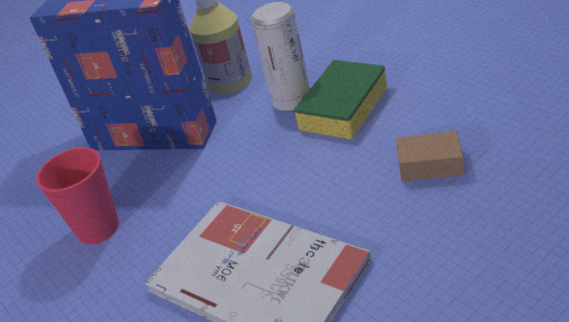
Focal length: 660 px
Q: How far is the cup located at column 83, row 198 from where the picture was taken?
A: About 68.3 centimeters
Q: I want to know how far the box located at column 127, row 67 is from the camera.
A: About 76.7 centimeters
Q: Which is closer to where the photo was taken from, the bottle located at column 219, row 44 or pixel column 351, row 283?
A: Pixel column 351, row 283
